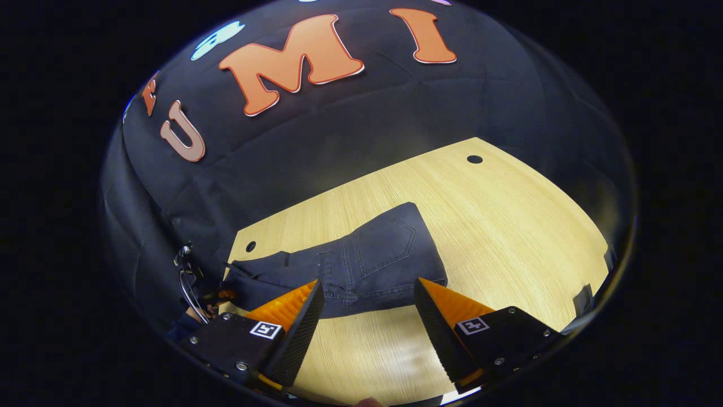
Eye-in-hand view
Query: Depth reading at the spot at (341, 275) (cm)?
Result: 30.9 centimeters.
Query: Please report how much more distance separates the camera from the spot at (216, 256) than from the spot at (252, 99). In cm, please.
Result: 28.6 centimeters.
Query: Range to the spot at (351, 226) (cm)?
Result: 46.6 centimeters.
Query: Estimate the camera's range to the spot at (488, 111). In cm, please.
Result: 45.8 centimeters.
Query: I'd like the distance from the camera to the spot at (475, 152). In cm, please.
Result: 50.0 centimeters.
